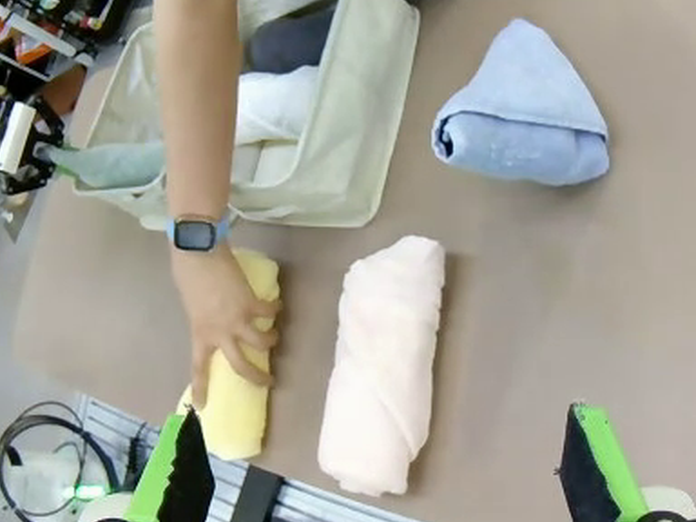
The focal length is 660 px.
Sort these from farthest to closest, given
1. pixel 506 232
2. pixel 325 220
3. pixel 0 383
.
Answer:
pixel 0 383, pixel 325 220, pixel 506 232

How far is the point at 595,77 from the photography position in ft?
1.97

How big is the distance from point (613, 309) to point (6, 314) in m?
3.40

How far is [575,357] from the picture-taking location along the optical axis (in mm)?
548

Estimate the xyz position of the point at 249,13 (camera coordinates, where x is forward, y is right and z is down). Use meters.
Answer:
(0.804, -0.131, -0.317)

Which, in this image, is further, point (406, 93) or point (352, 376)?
point (406, 93)

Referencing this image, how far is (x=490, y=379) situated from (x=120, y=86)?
0.69 m

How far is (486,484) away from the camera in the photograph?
56.6 centimetres

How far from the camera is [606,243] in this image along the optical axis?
21.94 inches

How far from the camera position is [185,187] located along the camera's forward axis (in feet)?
2.01

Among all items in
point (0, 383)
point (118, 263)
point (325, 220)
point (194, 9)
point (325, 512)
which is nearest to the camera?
point (194, 9)

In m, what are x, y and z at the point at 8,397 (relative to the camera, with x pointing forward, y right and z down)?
(2.999, -1.724, 0.703)

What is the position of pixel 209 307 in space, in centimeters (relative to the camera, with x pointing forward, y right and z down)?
(66.0, -14.1, 4.7)

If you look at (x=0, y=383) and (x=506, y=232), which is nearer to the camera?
(x=506, y=232)

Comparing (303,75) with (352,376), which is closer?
(352,376)

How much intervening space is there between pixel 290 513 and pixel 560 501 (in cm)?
44.5

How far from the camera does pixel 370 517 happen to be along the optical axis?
78.7 cm

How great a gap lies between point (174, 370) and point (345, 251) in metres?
0.30

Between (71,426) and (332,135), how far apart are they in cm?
79.2

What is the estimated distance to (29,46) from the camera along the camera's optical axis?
10.697 ft

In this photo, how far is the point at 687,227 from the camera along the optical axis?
0.52m

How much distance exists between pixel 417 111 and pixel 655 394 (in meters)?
0.40

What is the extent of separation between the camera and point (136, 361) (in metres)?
0.91
